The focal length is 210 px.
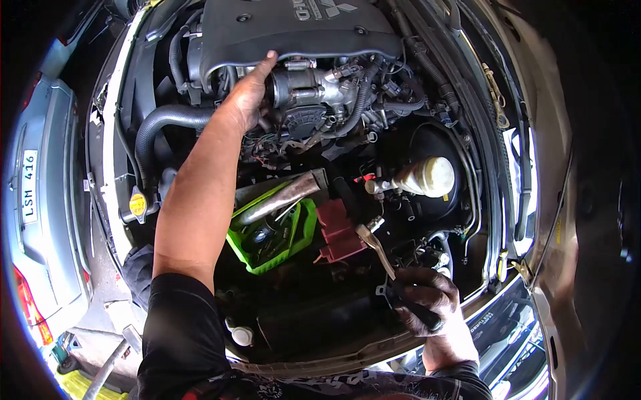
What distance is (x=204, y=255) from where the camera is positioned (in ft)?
0.723

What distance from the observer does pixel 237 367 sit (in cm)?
32.3

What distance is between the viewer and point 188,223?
200 millimetres

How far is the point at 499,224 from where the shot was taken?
32.8 cm

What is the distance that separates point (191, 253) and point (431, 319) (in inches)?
11.43

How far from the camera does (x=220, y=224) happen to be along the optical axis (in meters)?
0.251

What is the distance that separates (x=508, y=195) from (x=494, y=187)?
54 mm

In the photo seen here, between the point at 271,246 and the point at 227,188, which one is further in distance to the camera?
the point at 271,246

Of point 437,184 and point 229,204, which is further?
point 437,184

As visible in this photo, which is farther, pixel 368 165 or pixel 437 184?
pixel 368 165

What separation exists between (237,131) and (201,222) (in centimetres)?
14.4

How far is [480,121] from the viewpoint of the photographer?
0.951ft

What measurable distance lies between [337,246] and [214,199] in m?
0.201

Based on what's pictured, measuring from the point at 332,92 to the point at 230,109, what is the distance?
0.589ft

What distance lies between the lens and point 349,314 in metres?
0.343

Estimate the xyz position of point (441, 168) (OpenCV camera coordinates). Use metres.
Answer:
(0.227, -0.076, 0.333)

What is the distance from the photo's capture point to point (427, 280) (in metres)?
0.210

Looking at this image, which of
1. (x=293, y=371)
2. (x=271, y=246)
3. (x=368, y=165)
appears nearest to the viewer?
(x=293, y=371)

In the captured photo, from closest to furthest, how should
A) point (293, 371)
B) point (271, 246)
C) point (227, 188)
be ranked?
point (227, 188) → point (293, 371) → point (271, 246)

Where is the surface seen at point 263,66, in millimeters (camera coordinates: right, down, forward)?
(-86, -215, 246)

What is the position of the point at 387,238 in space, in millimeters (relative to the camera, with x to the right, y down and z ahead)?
(195, 87, 580)

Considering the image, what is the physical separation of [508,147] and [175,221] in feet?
1.947

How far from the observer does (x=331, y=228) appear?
0.336 metres
